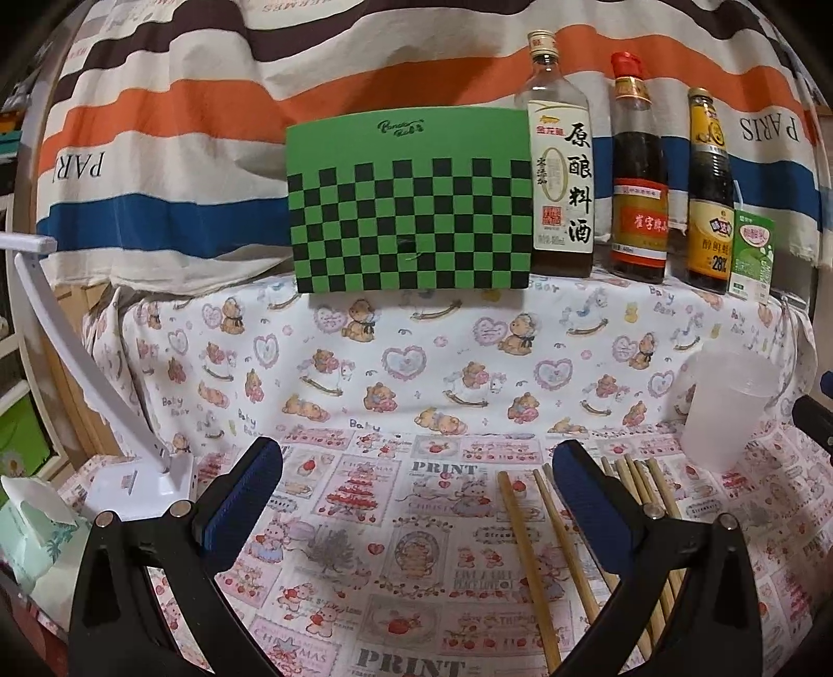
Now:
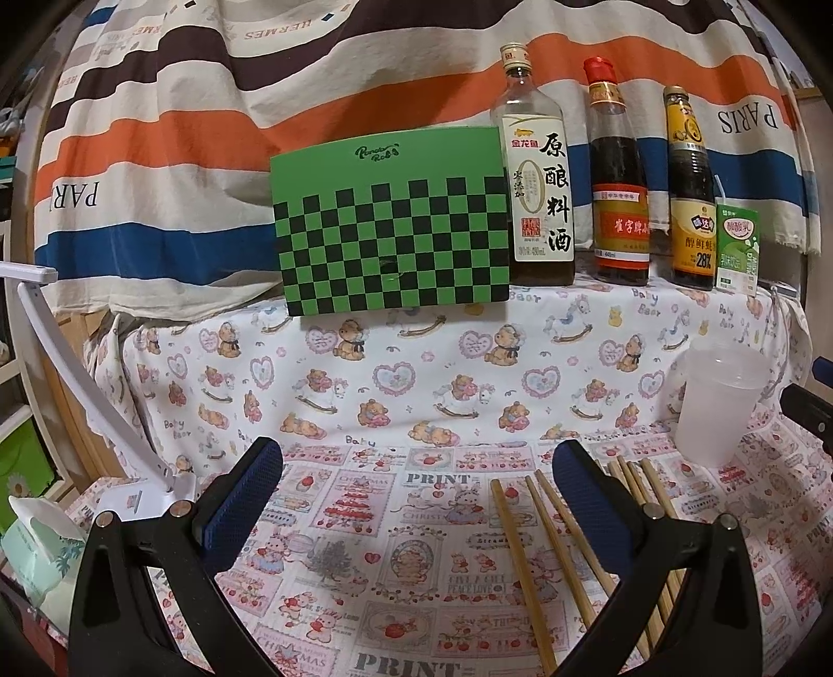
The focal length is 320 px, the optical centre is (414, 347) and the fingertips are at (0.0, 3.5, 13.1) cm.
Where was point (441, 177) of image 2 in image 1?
[466, 157]
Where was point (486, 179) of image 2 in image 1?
[512, 162]
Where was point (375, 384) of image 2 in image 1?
[384, 367]
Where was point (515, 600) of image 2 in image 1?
[521, 597]
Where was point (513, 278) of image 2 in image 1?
[532, 266]
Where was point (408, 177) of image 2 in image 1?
[432, 155]
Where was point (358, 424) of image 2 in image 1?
[364, 408]
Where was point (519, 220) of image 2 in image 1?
[540, 207]
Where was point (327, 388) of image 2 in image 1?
[334, 369]
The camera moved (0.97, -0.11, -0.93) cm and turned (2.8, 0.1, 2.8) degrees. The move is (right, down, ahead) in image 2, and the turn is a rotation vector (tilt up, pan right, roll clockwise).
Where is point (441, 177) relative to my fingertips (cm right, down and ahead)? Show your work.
Match in image 1: (466, 157)
Lens distortion: too large to triangulate
Depth ≈ 20.0 cm
Right of the camera ≈ 1.9 cm
Down from the camera ≈ -11.9 cm
From the fingertips = (right, down, depth) − fingertips = (1.9, -11.9, 20.0) − (0.0, 3.5, 13.1) = (1.9, -15.4, 6.9) cm
Between the fingers? no
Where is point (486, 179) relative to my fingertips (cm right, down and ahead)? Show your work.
Match in image 1: (512, 162)
Lens distortion: too large to triangulate
Depth ≈ 19.8 cm
Right of the camera ≈ 5.0 cm
Down from the camera ≈ -11.8 cm
From the fingertips = (right, down, depth) − fingertips = (5.0, -11.8, 19.8) − (0.0, 3.5, 13.1) = (5.0, -15.3, 6.7) cm
Between the fingers? no
